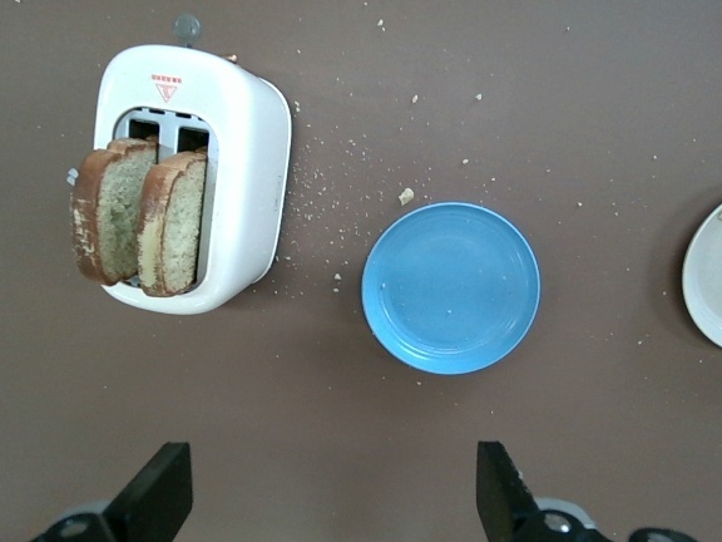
The spot at pixel 580,247 to the spot at pixel 539,458, how far in millimetres?
269 millimeters
From this vantage point, how far off is the spot at pixel 288,472 in millimetres?
632 millimeters
What's the z-distance of the spot at pixel 159,39 from the camera in millimetres?
529 millimeters
What's the range from the camera to the spot at pixel 580,247 in millimetres?
545 millimeters
Estimate depth: the spot at pixel 555,47. In millimetres, please.
503 millimeters
Range to the spot at pixel 539,458 in millimetres?
604 millimeters
How far does the camera sit from the spot at pixel 508,6 in millimetres?
498 millimeters
